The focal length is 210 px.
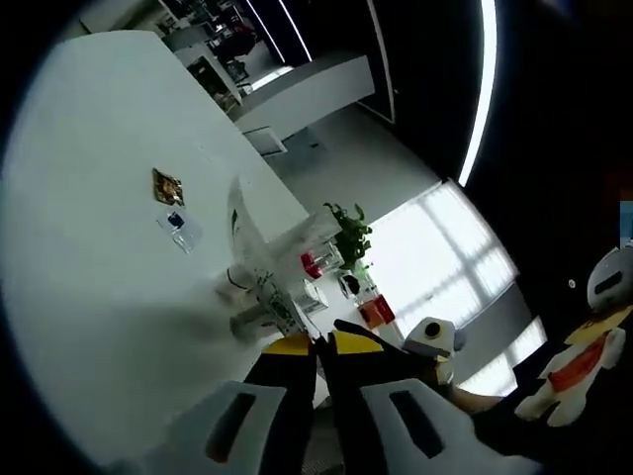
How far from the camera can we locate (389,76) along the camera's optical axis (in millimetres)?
2263

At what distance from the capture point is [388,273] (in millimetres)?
2480

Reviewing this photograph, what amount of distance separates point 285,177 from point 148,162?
3288 mm

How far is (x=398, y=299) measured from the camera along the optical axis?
91.80 inches

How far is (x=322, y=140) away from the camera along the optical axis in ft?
11.338

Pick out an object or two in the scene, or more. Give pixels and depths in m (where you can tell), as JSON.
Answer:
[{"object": "green potted plant", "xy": [348, 236], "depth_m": 1.059}, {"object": "wide white table", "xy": [109, 188]}, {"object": "bright window", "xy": [445, 252]}]

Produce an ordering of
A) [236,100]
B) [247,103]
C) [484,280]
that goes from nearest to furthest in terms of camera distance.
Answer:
[236,100]
[484,280]
[247,103]

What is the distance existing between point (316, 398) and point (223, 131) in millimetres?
886

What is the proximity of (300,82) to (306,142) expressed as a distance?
1.337 meters

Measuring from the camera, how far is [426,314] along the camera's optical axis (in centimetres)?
215.1

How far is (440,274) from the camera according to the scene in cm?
225.5

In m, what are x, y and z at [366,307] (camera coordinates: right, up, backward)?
(0.323, -0.506, -1.414)

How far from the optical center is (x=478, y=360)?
1.648 m

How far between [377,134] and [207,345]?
12.374 ft

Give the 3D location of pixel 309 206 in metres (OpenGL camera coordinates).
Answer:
(-0.180, 0.446, -3.072)

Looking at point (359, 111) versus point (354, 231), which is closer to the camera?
point (354, 231)

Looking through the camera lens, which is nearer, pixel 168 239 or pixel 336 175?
pixel 168 239

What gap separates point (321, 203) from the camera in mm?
3032
